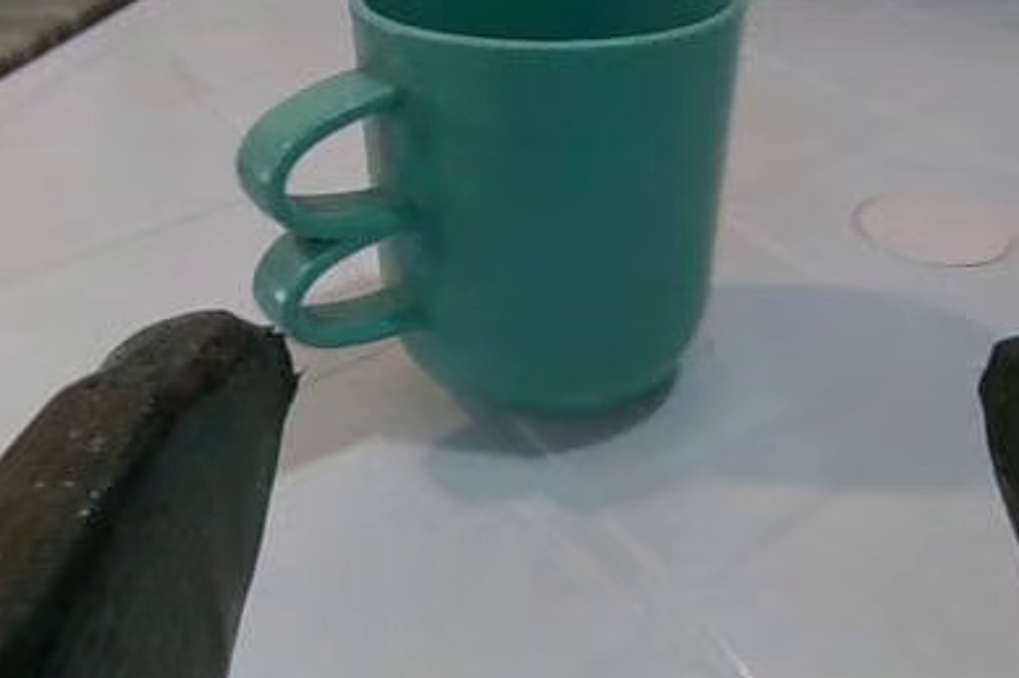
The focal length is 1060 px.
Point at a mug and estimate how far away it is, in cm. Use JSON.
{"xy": [540, 160], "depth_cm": 19.6}
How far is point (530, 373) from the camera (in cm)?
22.6
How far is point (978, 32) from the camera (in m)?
0.491
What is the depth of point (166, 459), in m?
0.072
